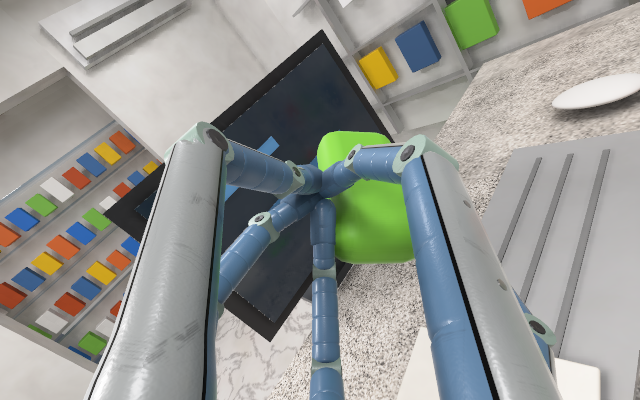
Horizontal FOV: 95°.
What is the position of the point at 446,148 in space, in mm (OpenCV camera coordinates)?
(425, -173, 989)

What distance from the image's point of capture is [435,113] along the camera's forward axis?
2.451 meters

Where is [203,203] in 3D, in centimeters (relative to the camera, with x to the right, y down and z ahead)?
(-2.5, 0.1, 6.3)

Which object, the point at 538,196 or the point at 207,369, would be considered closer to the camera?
the point at 207,369

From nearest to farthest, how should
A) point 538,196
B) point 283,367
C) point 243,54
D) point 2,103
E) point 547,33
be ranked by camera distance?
point 538,196, point 547,33, point 283,367, point 2,103, point 243,54

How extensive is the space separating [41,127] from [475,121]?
11.911 feet

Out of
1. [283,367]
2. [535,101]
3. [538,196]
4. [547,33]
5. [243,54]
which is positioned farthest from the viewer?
[243,54]

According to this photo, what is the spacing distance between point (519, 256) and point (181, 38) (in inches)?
135.58

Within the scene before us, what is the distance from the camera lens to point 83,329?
2.905 metres

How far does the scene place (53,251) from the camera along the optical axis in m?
2.792

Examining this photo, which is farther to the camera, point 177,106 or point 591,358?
point 177,106

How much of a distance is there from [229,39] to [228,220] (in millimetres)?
3239

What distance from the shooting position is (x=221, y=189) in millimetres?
72

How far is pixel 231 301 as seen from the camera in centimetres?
66.5

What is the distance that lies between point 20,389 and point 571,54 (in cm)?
385.5

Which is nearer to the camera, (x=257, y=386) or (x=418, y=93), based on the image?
(x=257, y=386)

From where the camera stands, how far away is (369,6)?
2.118 metres

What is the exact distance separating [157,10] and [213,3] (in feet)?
2.157

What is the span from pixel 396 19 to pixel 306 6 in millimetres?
801

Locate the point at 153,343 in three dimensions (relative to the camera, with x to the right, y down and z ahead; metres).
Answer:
(-0.023, 0.020, 0.040)

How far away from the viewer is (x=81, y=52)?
239.0 cm

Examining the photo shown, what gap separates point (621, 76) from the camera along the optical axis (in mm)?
662

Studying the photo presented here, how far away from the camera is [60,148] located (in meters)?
2.838
